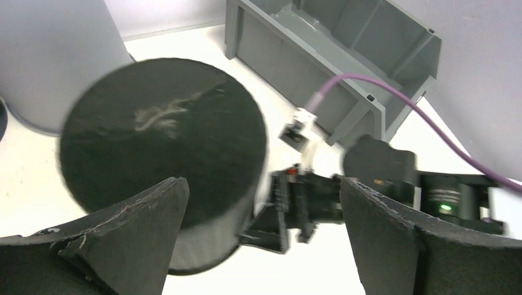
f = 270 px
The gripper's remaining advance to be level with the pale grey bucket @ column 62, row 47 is 24.7 cm.
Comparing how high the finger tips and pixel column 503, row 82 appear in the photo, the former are lower.
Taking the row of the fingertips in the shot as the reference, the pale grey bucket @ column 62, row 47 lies above it.
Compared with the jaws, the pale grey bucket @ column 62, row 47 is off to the left.
